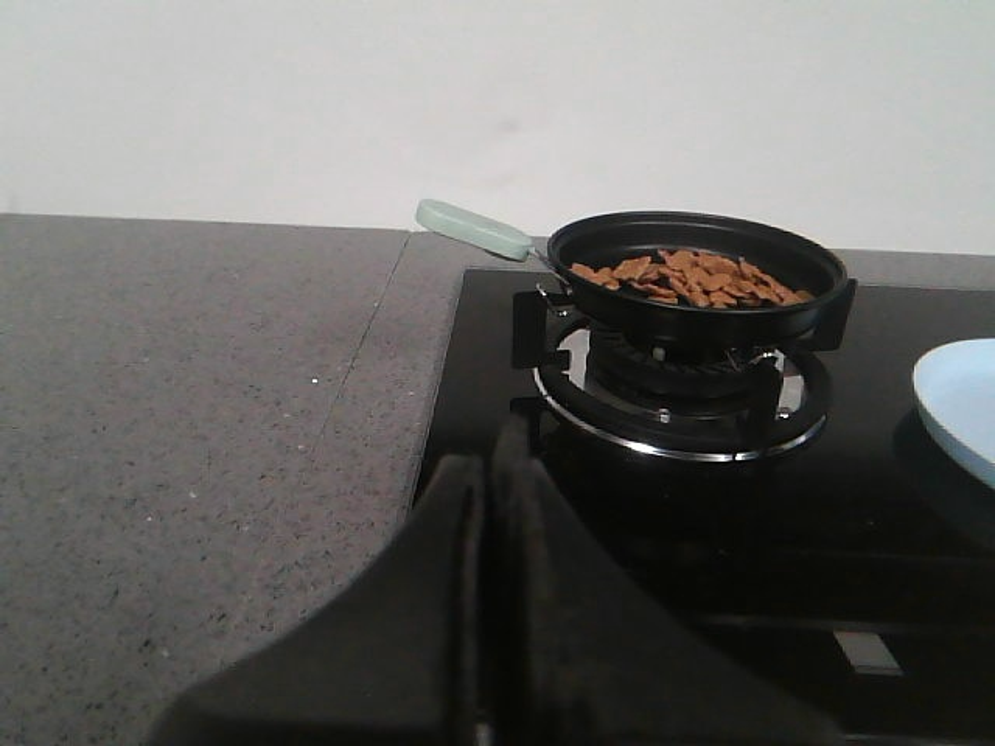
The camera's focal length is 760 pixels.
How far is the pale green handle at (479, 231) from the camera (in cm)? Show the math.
Physical span ≈ 6.5 cm
Opposite edges: (416, 208), (531, 251)
Span in the image = √((531 - 416)² + (251 - 208)²) = 123 px
Depth = focal length × physical span / span in the image = 760 × 6.5 / 123 = 40.2 cm
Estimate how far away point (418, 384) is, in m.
0.477
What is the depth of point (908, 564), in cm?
34.3
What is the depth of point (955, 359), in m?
0.477
